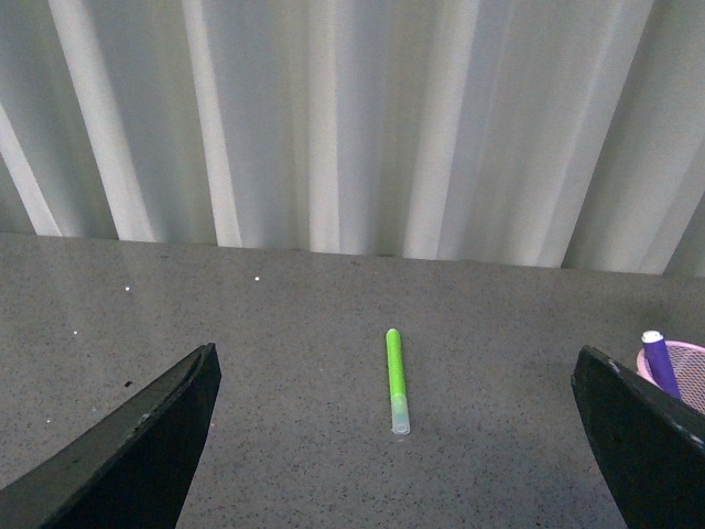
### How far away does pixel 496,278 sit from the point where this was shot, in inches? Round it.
25 in.

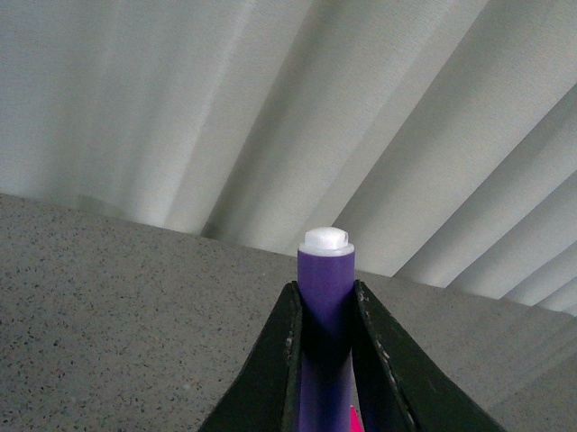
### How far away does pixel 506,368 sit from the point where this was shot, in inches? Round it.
21 in.

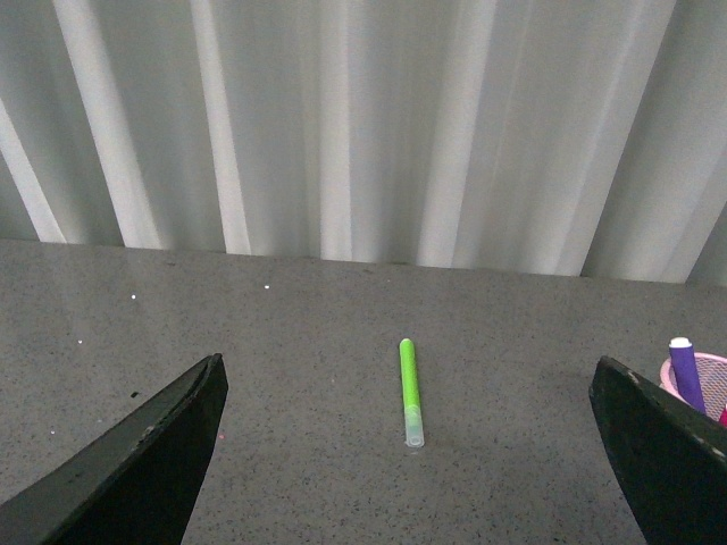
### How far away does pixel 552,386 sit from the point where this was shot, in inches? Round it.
19 in.

